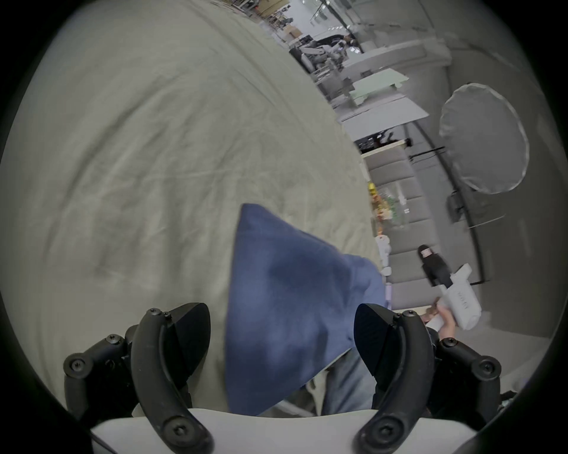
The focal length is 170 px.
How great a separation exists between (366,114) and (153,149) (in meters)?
3.75

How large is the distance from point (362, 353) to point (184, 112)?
0.721ft

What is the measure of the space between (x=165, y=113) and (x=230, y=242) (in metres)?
0.12

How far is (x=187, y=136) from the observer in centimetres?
10.5

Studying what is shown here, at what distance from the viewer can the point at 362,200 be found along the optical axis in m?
0.63

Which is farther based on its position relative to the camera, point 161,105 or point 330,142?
point 330,142

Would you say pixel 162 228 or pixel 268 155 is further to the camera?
pixel 268 155

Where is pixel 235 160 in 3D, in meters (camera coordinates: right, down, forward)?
(-0.044, -0.062, 0.142)

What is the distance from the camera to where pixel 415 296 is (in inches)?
26.41

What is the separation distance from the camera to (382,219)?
2.633 ft

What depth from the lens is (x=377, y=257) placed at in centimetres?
69.2

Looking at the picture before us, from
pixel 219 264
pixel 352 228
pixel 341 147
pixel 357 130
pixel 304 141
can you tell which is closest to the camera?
pixel 219 264

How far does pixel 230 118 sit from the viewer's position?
145 millimetres

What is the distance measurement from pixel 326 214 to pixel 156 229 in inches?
9.83

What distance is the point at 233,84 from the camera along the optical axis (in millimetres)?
160

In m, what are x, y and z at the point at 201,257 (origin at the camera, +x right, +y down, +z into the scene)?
(-0.054, 0.020, 0.100)

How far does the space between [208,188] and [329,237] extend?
208 mm

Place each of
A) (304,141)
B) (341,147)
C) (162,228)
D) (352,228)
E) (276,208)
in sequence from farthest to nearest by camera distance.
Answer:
(341,147) > (352,228) > (304,141) > (276,208) > (162,228)

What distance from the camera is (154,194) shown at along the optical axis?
8.1 centimetres

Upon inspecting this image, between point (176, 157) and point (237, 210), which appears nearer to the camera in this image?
point (176, 157)

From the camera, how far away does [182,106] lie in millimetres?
103

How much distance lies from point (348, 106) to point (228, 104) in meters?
4.30

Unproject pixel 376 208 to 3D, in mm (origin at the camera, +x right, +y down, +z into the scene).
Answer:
(499, -103, 824)
